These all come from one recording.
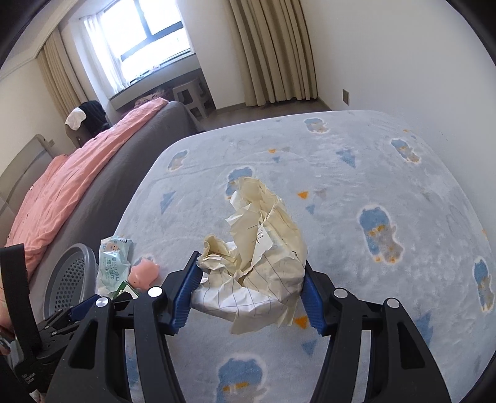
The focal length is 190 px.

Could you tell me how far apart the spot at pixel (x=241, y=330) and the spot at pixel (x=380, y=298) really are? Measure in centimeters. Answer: 15.8 cm
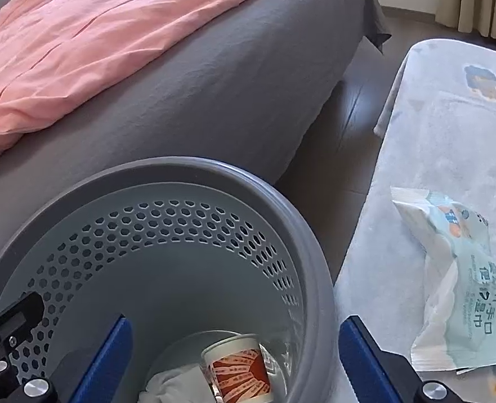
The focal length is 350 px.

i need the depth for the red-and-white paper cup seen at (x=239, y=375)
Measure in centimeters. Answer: 32.2 cm
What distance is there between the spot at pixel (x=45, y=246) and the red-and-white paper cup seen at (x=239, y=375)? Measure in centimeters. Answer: 22.7 cm
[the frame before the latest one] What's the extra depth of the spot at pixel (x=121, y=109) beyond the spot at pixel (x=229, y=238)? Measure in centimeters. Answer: 170.3 cm
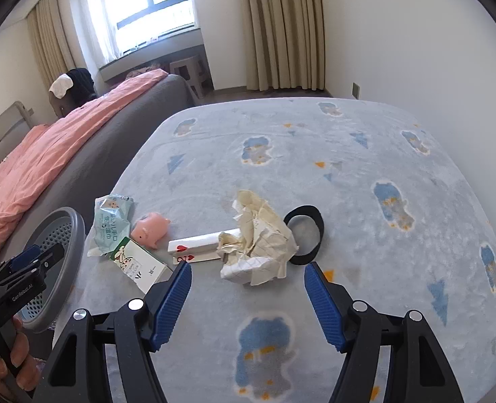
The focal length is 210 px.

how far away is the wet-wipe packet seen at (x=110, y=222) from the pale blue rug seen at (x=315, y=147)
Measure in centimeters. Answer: 33.7 cm
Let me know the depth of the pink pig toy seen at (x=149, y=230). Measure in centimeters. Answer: 21.7 cm
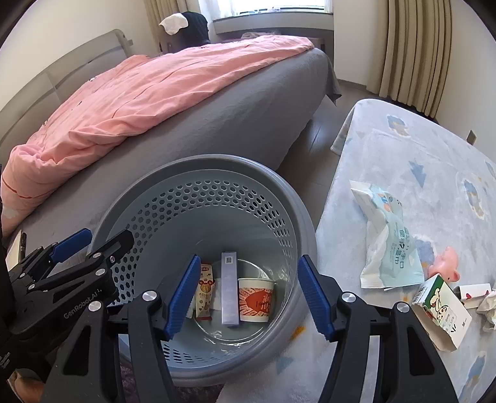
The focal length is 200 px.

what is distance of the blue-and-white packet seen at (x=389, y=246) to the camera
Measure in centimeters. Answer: 13.3 cm
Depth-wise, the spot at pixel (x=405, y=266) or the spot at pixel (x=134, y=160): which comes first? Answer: the spot at pixel (x=405, y=266)
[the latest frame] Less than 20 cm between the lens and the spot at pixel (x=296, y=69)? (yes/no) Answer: no
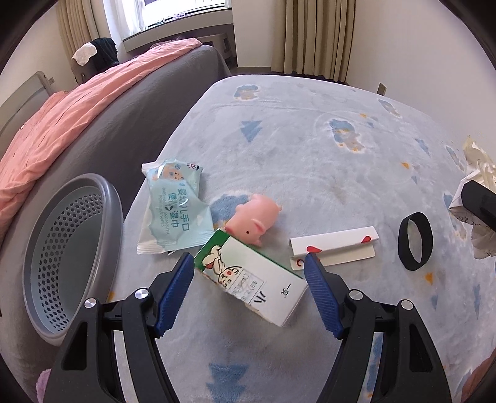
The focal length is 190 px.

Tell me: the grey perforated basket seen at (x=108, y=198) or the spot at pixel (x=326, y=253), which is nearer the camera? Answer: the spot at pixel (x=326, y=253)
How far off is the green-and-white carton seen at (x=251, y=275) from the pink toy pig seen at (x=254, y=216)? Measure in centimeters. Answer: 4.5 cm
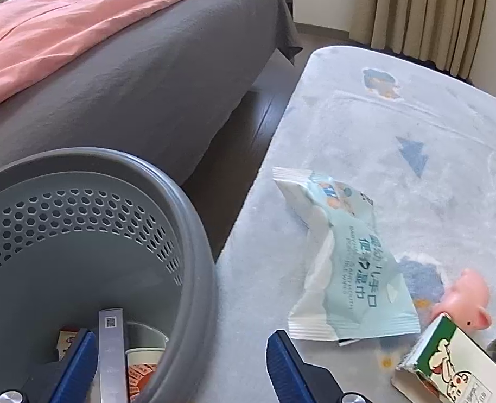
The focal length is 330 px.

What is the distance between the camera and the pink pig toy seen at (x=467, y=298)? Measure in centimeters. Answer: 14.9 cm
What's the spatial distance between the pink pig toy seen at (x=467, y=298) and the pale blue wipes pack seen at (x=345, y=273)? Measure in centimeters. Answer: 7.5 cm
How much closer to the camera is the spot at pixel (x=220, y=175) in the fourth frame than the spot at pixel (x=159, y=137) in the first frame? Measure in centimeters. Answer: 52.6 cm
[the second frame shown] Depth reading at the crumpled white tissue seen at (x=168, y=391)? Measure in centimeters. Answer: 36.4 cm
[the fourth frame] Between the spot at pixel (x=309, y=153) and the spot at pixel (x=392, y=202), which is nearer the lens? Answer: the spot at pixel (x=392, y=202)
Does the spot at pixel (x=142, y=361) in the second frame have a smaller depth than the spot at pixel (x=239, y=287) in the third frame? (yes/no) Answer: no
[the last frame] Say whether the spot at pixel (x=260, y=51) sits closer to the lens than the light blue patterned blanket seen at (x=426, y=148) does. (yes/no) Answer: no
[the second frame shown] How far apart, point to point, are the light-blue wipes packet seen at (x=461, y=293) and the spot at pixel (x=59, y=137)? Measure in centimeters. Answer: 36.3 cm
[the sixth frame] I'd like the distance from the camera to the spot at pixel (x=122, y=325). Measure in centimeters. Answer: 35.9 cm
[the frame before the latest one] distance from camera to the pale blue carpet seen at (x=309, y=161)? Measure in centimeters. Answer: 21.9 cm
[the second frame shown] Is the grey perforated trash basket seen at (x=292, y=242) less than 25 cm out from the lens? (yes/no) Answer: yes
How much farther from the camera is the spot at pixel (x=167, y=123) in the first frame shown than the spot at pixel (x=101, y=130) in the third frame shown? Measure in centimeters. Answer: 29.8 cm
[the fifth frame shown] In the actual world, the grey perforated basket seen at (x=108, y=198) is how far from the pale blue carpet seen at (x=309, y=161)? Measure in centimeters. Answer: 25.0 cm
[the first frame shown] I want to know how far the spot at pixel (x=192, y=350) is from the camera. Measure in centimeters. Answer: 16.0 cm
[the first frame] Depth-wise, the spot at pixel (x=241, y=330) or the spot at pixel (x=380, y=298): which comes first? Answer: the spot at pixel (x=241, y=330)
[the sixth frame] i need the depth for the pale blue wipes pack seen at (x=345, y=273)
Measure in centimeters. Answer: 16.2 cm
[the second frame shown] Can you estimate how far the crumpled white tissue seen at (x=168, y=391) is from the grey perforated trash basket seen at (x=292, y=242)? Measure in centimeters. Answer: 29.2 cm
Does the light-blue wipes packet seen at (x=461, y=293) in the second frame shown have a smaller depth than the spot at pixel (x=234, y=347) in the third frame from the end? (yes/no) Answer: yes
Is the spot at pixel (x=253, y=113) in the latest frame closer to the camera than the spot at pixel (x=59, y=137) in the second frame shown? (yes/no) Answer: no
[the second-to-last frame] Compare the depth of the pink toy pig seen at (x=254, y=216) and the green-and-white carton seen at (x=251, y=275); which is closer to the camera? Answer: the green-and-white carton
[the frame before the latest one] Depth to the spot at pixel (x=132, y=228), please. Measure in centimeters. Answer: 18.2 cm
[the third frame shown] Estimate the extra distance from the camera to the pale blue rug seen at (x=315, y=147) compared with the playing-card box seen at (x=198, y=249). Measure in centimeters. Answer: 11.3 cm
